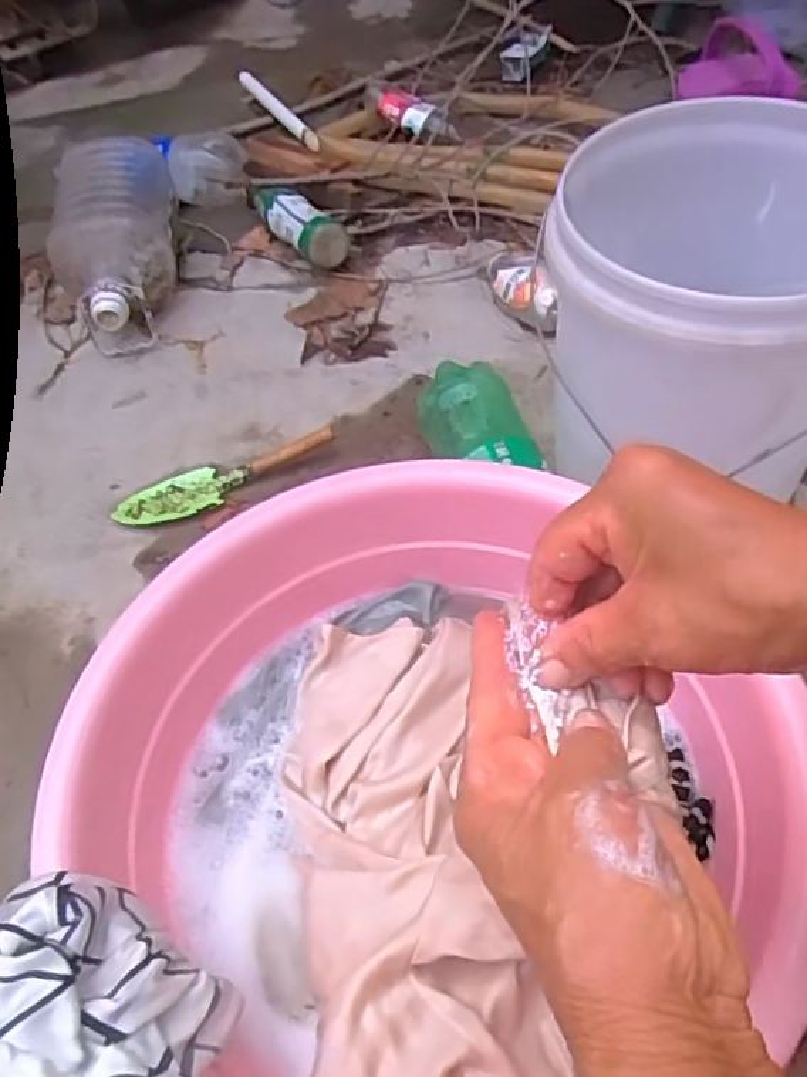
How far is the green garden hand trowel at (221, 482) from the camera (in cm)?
92.0
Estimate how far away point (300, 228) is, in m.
1.146
